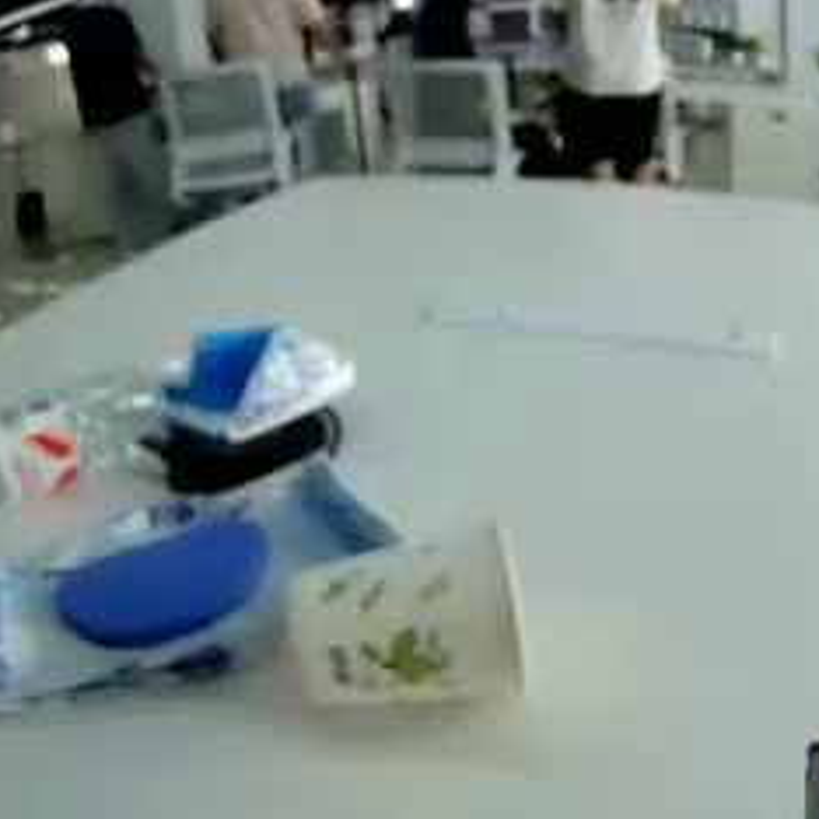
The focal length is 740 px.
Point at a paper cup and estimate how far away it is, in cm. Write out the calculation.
Location: (414, 621)
Edges: (388, 552), (425, 702)
Size in the image = sqrt((425 - 388)^2 + (702 - 552)^2) = 154 px
Physical size: about 5.6 cm
Depth = focal length * physical size / size in the image = 740 * 5.6 / 154 = 26.9 cm
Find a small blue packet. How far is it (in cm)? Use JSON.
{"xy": [19, 656], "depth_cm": 30.1}
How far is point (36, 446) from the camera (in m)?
0.41
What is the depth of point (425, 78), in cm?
238.3
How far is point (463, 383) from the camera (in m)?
0.51
